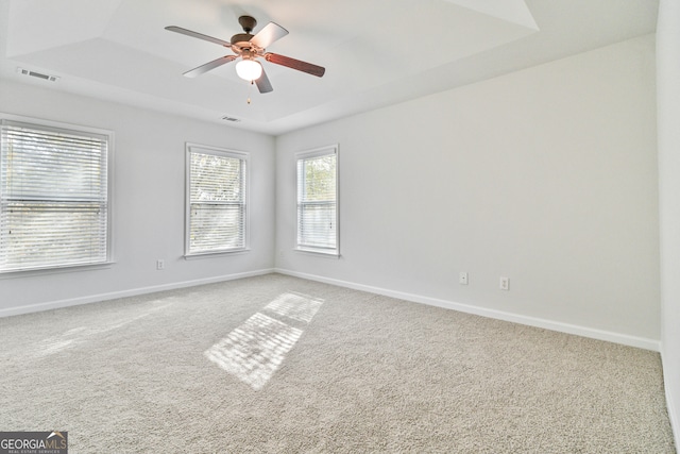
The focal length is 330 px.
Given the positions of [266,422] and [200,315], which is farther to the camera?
[200,315]

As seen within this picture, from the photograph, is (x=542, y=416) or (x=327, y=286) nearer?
(x=542, y=416)

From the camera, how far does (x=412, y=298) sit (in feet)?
13.5

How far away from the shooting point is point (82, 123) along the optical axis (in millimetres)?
3945

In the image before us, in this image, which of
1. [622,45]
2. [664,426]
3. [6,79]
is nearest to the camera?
[664,426]

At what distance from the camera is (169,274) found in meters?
4.73

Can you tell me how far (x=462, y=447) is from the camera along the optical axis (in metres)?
1.53

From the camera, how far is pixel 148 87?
383 centimetres

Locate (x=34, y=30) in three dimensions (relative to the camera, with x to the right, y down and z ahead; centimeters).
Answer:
(-260, -168, 285)

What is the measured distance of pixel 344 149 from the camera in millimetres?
4859

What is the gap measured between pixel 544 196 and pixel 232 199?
435 cm

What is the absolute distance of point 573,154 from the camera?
2951 millimetres

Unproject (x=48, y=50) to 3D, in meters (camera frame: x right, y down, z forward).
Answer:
(-2.70, -1.63, 3.09)

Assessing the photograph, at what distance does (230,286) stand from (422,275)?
9.07 feet

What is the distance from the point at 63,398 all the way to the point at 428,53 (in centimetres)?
375

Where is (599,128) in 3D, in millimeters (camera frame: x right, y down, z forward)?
(2194, -834, 2822)

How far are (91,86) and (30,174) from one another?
3.80 ft

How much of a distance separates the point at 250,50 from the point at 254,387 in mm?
2515

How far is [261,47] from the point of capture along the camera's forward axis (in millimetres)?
2664

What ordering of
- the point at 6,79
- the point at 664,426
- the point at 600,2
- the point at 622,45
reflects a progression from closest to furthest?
the point at 664,426
the point at 600,2
the point at 622,45
the point at 6,79

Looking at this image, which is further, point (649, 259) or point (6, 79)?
point (6, 79)

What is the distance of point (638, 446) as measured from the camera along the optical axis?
1.54m

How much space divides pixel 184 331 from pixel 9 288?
7.01ft
